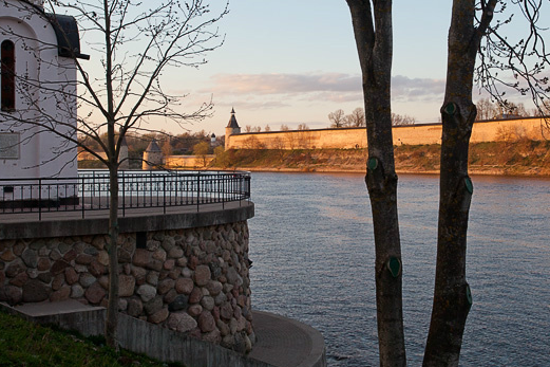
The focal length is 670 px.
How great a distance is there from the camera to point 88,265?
9835 mm

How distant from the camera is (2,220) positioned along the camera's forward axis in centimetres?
1058

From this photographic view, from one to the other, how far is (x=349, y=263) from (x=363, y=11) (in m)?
20.1

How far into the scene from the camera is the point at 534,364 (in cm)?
1359

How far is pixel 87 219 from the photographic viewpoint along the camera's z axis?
977 cm

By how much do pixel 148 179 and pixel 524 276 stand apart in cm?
1408

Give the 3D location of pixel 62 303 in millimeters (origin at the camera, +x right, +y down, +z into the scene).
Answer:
(-2827, 1596, 9353)

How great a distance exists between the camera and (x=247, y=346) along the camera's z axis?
11878 millimetres

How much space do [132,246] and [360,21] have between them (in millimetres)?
6485

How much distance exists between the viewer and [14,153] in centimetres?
1350

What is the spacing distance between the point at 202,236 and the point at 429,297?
958cm

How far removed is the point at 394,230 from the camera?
474cm

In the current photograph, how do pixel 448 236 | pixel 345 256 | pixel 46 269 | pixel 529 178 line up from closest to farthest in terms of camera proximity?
1. pixel 448 236
2. pixel 46 269
3. pixel 345 256
4. pixel 529 178

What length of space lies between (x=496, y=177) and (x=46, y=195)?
2703 inches

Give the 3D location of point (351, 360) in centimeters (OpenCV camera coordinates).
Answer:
(160, 367, 1395)

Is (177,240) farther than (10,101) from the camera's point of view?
No

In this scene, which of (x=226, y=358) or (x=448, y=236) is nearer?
(x=448, y=236)

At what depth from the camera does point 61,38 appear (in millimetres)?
13897

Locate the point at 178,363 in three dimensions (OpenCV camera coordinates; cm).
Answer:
(-125, 238, 911)

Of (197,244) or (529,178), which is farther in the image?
(529,178)

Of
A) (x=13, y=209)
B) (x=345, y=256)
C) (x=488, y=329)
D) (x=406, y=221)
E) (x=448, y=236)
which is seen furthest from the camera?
(x=406, y=221)

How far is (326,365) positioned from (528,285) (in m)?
9.89

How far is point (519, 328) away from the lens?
52.3 feet
